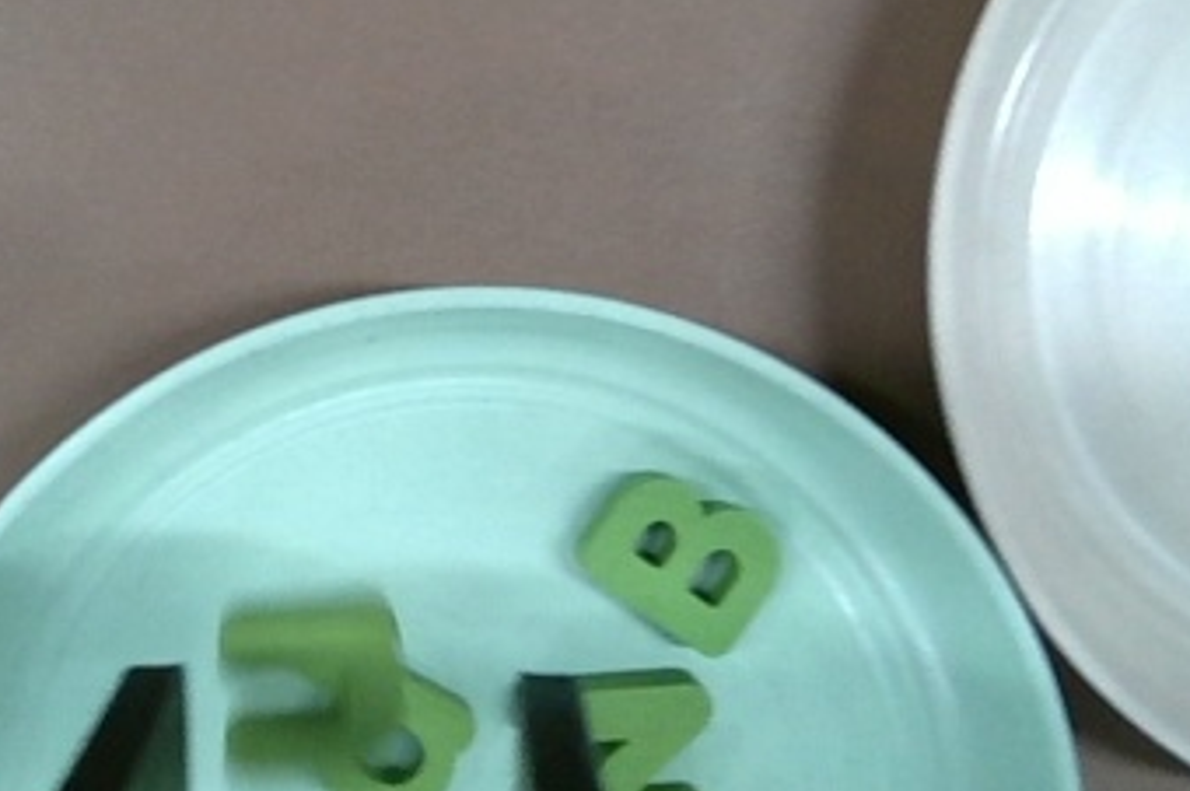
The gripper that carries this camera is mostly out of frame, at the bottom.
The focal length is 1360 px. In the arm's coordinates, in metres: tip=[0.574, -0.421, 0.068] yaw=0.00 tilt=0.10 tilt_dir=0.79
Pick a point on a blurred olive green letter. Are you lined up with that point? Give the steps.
Blurred olive green letter: at (344, 698)
Spot straight below the gripper: (347, 637)
Gap right in the image ≈ -0.001 m
Gap up in the image ≈ -0.010 m
Image right, in the arm's axes = (cos(yaw), sin(yaw)) = (cos(0.00), sin(0.00)) = (1.000, 0.000)
Image up, in the arm's axes = (-sin(yaw), cos(yaw)) = (0.000, 1.000)
Move = gap right * image right + gap up * image up = -0.001 * (1.000, 0.000) + (-0.010) * (0.000, 1.000) = (-0.001, -0.010) m
Target = tip + move = (0.574, -0.421) + (-0.001, -0.010) = (0.573, -0.431) m
Length of the move = sqrt((-0.001)^2 + (-0.010)^2) = 0.010 m
Lined up (within 0.02 m)? 0.010 < 0.02, so yes
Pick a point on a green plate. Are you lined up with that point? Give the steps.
Green plate: at (180, 540)
Spot straight below the gripper: (347, 637)
Gap right in the image ≈ -0.027 m
Gap up in the image ≈ 0.018 m
Image right, in the arm's axes = (cos(yaw), sin(yaw)) = (cos(0.00), sin(0.00)) = (1.000, 0.000)
Image up, in the arm's axes = (-sin(yaw), cos(yaw)) = (0.000, 1.000)
Move = gap right * image right + gap up * image up = -0.027 * (1.000, 0.000) + 0.018 * (0.000, 1.000) = (-0.027, 0.018) m
Target = tip + move = (0.574, -0.421) + (-0.027, 0.018) = (0.547, -0.403) m
Length of the move = sqrt((-0.027)^2 + 0.018^2) = 0.032 m
Lined up (within 0.02 m)? 0.032 >= 0.02, so no
